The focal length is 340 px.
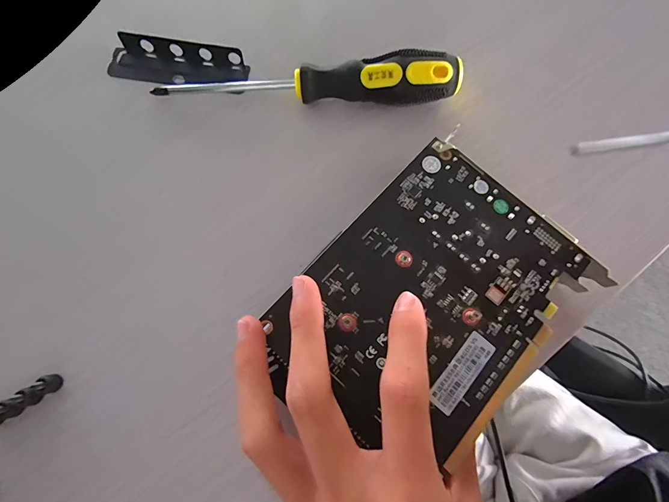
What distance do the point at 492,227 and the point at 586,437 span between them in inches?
11.13

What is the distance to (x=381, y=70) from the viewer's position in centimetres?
21.5

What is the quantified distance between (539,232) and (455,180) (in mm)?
52

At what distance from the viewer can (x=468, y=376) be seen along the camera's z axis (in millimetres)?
162

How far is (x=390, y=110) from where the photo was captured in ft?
0.79

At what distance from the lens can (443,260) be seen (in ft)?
0.58

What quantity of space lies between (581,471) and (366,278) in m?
0.31

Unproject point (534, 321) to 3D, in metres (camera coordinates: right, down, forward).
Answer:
(0.099, 0.035, 0.171)

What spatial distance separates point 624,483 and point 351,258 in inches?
13.02

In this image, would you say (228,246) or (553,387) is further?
(553,387)

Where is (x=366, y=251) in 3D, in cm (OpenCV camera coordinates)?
(1.6, 0.0, 17.5)

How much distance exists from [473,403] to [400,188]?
0.11 meters

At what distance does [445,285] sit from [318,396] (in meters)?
0.08

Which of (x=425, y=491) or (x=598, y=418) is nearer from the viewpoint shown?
(x=425, y=491)

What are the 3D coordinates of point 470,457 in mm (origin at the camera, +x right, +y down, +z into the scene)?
(63, 96, 160)

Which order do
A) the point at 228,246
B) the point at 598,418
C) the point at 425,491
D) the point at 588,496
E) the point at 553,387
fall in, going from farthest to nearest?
the point at 553,387
the point at 598,418
the point at 588,496
the point at 228,246
the point at 425,491

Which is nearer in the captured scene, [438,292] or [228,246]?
[438,292]

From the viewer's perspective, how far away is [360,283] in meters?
0.17

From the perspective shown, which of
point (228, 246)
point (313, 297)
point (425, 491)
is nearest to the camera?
point (425, 491)

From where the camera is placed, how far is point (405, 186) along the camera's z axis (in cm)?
18.6

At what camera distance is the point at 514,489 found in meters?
0.30

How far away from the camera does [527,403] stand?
13.78 inches

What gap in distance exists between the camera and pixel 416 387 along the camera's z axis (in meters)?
0.13
